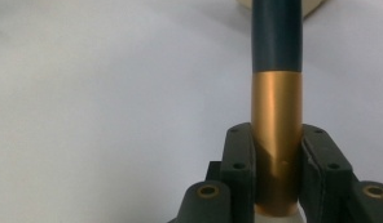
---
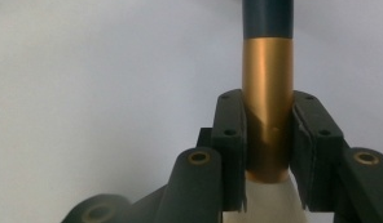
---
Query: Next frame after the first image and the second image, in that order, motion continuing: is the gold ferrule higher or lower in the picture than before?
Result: higher
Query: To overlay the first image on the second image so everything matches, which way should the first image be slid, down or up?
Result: up
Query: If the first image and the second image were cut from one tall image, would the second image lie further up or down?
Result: down
